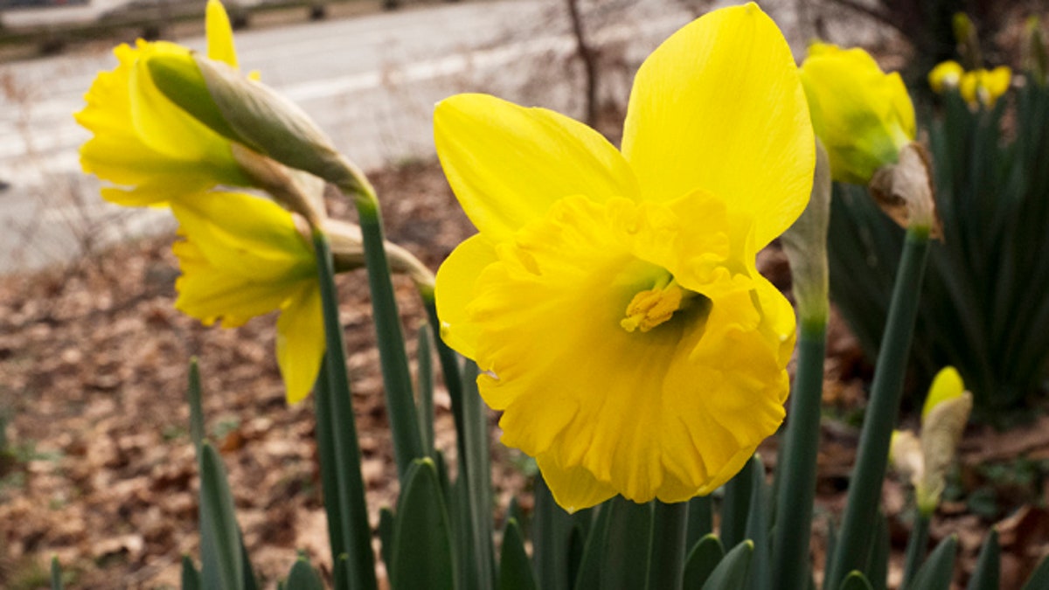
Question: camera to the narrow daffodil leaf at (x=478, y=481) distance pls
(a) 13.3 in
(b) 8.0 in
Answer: a

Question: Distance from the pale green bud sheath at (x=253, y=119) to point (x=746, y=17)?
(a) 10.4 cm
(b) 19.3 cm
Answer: a

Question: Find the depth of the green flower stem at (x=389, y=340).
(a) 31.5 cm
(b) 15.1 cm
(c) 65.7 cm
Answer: a

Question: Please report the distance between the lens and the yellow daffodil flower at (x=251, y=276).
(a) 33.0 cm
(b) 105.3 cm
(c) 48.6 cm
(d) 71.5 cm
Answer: a

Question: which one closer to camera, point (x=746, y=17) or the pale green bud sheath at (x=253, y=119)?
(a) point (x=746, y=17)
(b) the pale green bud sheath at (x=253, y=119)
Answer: a

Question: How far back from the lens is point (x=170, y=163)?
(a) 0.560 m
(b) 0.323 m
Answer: b

